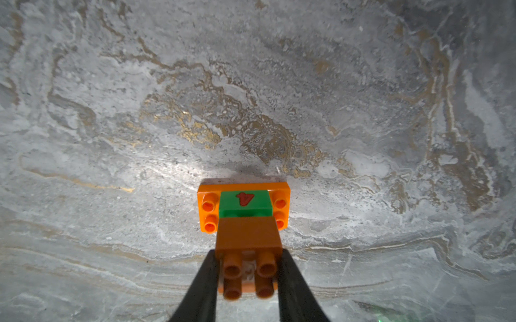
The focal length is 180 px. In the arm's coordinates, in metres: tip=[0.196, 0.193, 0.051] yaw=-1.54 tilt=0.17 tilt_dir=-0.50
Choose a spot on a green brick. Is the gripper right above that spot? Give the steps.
Green brick: at (246, 204)
Where the gripper would land: (251, 260)
Offset right in the image: about -0.001 m
Offset up in the image: about 0.019 m
Image right, in the arm's axes = (cos(yaw), sin(yaw)) = (cos(-1.54), sin(-1.54)) = (0.031, -1.000)
Image up, in the arm's axes = (-sin(yaw), cos(yaw)) = (1.000, 0.031)
Move = offset right * image right + offset up * image up = -0.001 * (0.031, -1.000) + 0.019 * (1.000, 0.031) = (0.019, 0.002) m
Target = tip + move = (0.196, 0.193) + (0.019, 0.002) = (0.215, 0.195) m
Length of the move = sqrt(0.019^2 + 0.002^2) = 0.019 m
Lined up (within 0.02 m)? 0.019 < 0.02, so yes
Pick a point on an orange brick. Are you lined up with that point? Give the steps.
Orange brick: at (248, 234)
Where the gripper would land: (251, 260)
Offset right in the image: about -0.001 m
Offset up in the image: about 0.017 m
Image right, in the arm's axes = (cos(yaw), sin(yaw)) = (cos(-1.54), sin(-1.54)) = (0.031, -1.000)
Image up, in the arm's axes = (-sin(yaw), cos(yaw)) = (1.000, 0.031)
Move = offset right * image right + offset up * image up = -0.001 * (0.031, -1.000) + 0.017 * (1.000, 0.031) = (0.017, 0.002) m
Target = tip + move = (0.196, 0.193) + (0.017, 0.002) = (0.213, 0.195) m
Length of the move = sqrt(0.017^2 + 0.002^2) = 0.017 m
Lined up (within 0.02 m)? 0.017 < 0.02, so yes
